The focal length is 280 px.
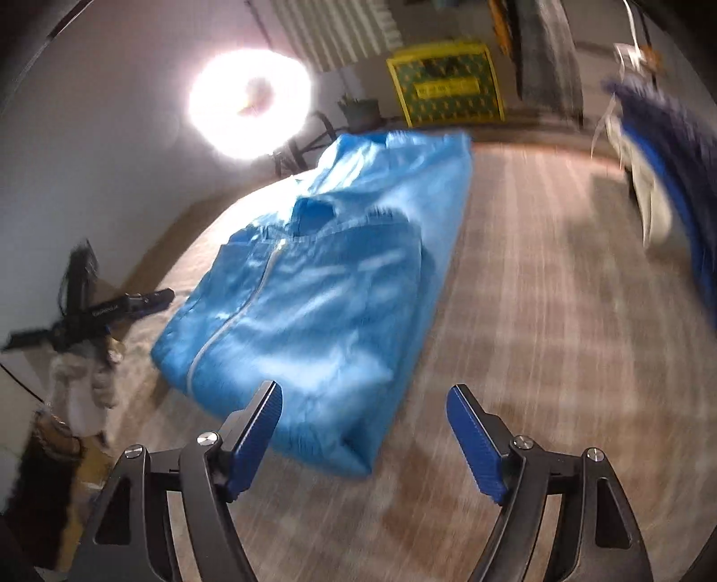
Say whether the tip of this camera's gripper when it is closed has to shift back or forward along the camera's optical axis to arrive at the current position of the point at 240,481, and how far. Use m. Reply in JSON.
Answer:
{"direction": "back", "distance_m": 0.064}

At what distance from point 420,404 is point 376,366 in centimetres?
3.9

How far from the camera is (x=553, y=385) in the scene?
13.4 centimetres

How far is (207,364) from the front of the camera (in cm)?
19.6

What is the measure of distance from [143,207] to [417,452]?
2.824 meters

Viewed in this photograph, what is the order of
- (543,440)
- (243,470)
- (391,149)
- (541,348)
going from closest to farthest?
(243,470) → (543,440) → (541,348) → (391,149)

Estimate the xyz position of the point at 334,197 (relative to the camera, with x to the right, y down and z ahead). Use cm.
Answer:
(-2.9, -12.9, 29.4)

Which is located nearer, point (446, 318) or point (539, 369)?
point (539, 369)

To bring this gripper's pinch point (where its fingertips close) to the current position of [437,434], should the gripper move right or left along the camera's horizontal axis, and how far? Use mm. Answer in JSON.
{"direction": "right", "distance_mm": 44}

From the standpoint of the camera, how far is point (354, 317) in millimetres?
180

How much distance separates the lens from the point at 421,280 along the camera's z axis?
0.193m

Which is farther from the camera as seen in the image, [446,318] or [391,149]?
[391,149]

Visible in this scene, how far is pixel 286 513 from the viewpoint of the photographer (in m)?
0.139

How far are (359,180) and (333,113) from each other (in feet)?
2.942

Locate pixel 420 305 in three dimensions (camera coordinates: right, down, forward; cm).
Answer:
(4.1, -0.3, 18.5)

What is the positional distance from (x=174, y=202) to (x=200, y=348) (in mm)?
2733

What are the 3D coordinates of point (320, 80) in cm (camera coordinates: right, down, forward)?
(-15.5, -90.6, 79.6)

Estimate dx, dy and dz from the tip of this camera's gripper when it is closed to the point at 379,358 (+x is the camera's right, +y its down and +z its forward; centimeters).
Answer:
(1.0, -0.9, 3.0)

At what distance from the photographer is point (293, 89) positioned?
0.484m

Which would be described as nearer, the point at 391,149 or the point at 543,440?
the point at 543,440

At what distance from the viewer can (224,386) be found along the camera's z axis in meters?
0.179

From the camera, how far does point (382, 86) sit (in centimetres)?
78.1

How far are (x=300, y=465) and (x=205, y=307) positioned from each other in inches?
7.27

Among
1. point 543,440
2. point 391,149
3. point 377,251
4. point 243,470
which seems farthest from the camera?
point 391,149

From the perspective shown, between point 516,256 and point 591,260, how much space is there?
73 mm

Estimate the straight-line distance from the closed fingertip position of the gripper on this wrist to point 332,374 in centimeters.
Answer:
3.3

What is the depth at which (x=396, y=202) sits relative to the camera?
268 millimetres
